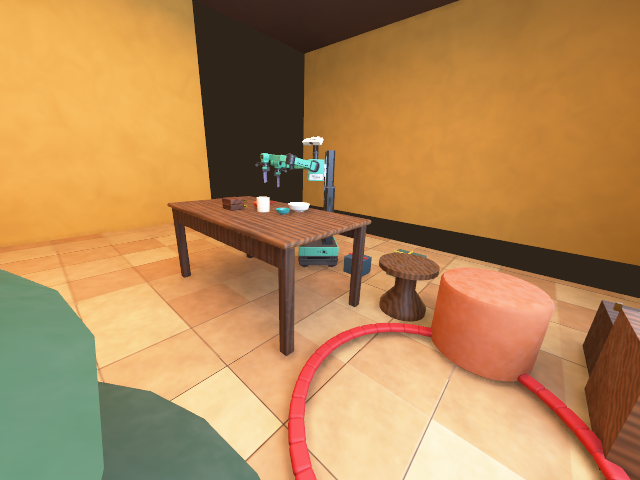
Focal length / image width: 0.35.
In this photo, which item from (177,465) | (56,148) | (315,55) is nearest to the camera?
(177,465)

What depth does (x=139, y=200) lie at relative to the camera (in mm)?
3927

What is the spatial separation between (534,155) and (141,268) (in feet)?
17.331

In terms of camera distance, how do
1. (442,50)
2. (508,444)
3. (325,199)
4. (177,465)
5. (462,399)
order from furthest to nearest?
(442,50), (325,199), (462,399), (508,444), (177,465)

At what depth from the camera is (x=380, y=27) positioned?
4.613 metres

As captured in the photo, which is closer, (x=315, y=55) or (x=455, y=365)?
(x=455, y=365)

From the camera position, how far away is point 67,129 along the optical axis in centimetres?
318.2

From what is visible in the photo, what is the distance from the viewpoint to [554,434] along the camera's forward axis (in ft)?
3.592

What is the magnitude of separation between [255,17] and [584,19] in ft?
15.730

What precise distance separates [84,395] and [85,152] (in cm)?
456.9

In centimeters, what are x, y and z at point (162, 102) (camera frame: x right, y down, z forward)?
(-246.3, -215.0, 386.9)

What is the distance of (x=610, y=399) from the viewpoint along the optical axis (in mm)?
1036

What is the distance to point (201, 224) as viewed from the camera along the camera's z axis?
6.117ft

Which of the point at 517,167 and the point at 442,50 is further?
the point at 442,50

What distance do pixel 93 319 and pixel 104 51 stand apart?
3.640 meters

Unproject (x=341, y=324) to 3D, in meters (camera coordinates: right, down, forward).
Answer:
(0.155, 0.611, 1.789)

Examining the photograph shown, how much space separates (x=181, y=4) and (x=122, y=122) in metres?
2.047

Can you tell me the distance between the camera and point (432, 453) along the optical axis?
3.299ft

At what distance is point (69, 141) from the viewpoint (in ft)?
10.559

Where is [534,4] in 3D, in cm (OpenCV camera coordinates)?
(284.7, -312.6, 328.5)

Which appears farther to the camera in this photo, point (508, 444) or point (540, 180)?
point (540, 180)

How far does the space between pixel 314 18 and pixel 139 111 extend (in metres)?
3.365

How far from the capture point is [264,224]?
1588 millimetres
